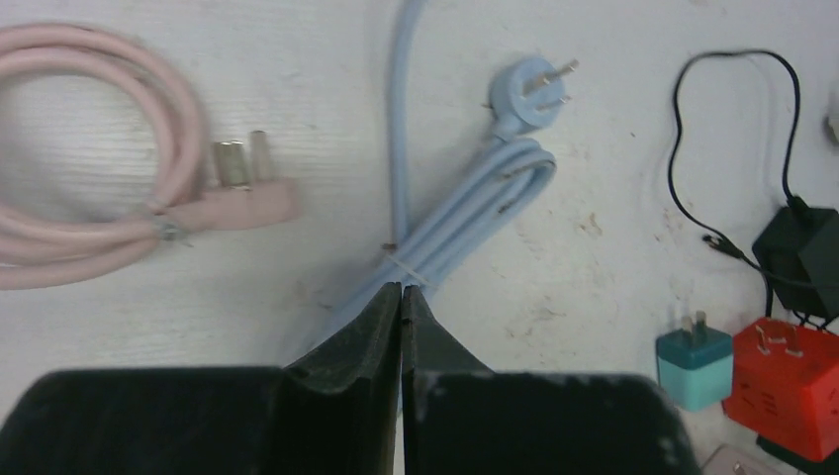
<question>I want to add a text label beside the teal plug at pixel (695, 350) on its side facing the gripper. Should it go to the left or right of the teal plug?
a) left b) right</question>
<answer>a)</answer>
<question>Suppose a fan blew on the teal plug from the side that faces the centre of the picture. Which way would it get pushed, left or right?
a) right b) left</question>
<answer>a)</answer>
